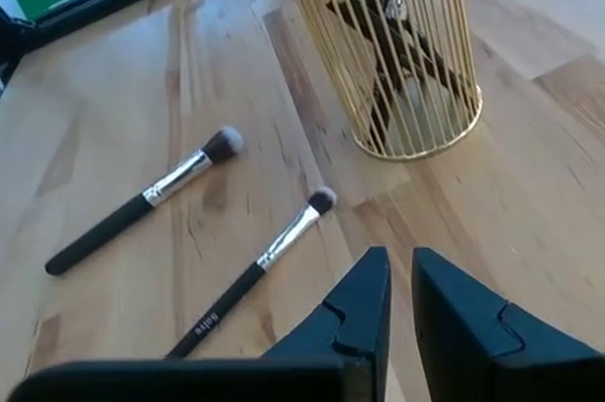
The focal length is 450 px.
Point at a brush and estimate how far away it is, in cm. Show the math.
Pixel: (223, 146)
Opposite edges: (53, 274), (239, 133)
Size in pixels = sqrt((239 - 53)^2 + (274 - 133)^2) = 233 px
Physical size ≈ 14.2 cm
Distance = focal length * physical size / size in pixels = 450 * 14.2 / 233 = 27.4 cm
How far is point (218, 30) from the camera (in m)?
0.450
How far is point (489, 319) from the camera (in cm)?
7.0
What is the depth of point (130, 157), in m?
0.340
